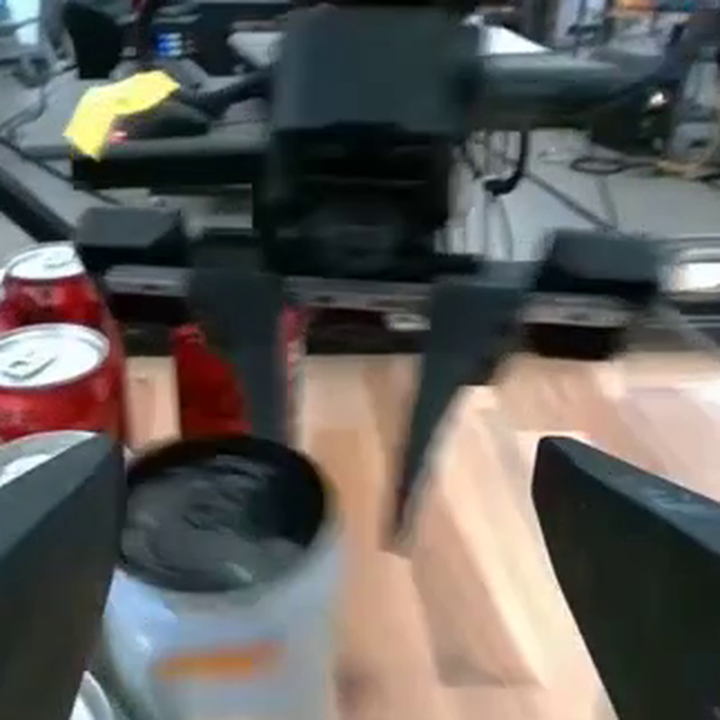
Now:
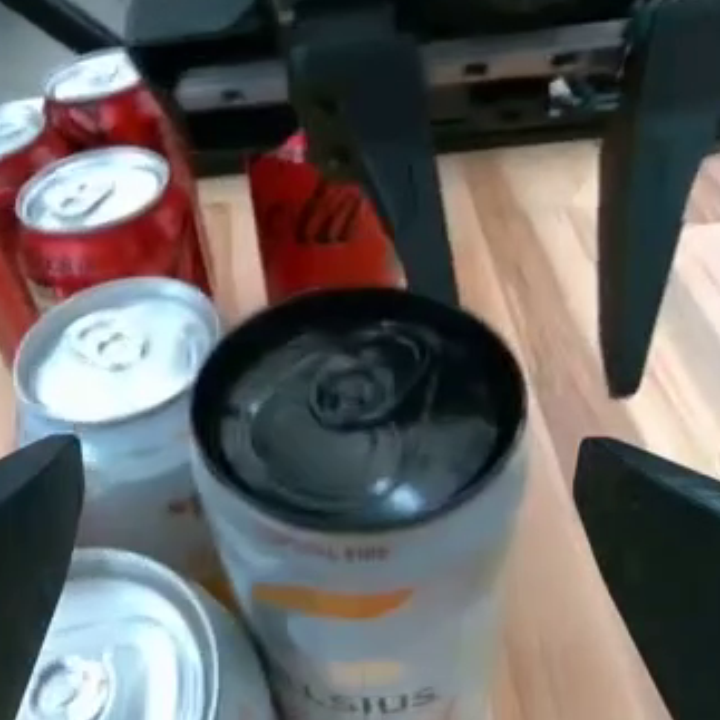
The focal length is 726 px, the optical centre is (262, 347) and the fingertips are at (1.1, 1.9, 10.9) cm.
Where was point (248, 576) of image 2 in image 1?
[140, 660]
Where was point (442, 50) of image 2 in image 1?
[298, 283]
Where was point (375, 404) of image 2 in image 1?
[234, 515]
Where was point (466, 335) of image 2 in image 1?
[295, 468]
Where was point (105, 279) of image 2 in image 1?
[42, 431]
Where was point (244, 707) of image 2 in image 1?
out of view
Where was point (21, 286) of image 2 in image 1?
out of view
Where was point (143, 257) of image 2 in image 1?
[77, 415]
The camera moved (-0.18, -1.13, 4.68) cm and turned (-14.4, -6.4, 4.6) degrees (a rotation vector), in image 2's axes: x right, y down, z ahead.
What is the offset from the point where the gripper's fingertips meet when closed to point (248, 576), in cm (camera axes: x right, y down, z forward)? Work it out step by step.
Match in image 1: (140, 660)
Lens distortion: small
With the camera's turn undone = (140, 660) rotated by (14.4, 6.4, -4.6) degrees = (245, 464)
Parallax in y = 464 − 576 = -112 px
Pixels from centre = 464 − 347 = 117 px
Depth = (focal length × move down − pixels from centre × move ahead) ÷ parallax = (726 × (-1.13) − 117 × 4.68) ÷ (-112) = (-820.38 − 547.56) ÷ (-112) = -1367.94 ÷ (-112) = 12.2 cm
Right of the camera = (x − centre x) × depth ÷ focal length = (248 − 262) × 12.2 ÷ 726 = -0.2 cm
Down from the camera = (y − centre y) × depth ÷ focal length = (576 − 347) × 12.2 ÷ 726 = 3.8 cm
Offset = (right, down, depth) − fingertips = (-0.2, 3.8, 12.2) − (1.1, 1.9, 10.9) = (-1.3, 1.9, 1.3) cm
Between the fingers? no
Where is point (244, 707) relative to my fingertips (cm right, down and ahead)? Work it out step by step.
Match in image 1: out of view, so can't triangulate
Depth ≈ 12.3 cm
Right of the camera = (x − centre x) × depth ÷ focal length = (244 − 262) × 12.3 ÷ 726 = -0.3 cm
Down from the camera = (y − centre y) × depth ÷ focal length = (707 − 347) × 12.3 ÷ 726 = 6.1 cm
Offset = (right, down, depth) − fingertips = (-0.3, 6.1, 12.3) − (1.1, 1.9, 10.9) = (-1.4, 4.2, 1.4) cm
Between the fingers? no
